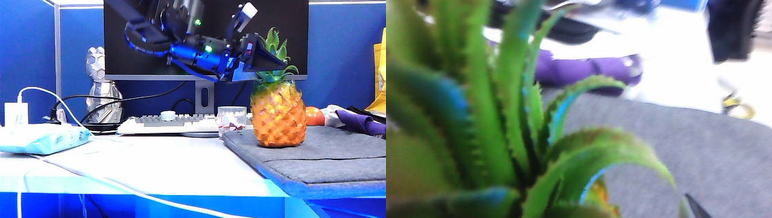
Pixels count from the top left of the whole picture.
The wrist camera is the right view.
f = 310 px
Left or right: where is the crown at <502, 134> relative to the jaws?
Pretty sure it's left.
